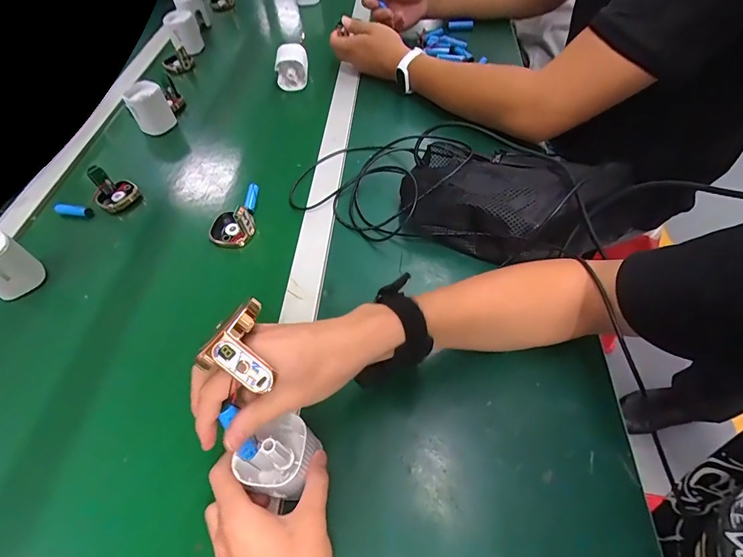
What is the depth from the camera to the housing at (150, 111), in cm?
68.7
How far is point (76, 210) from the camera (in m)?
0.576
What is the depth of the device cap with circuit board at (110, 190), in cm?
58.5
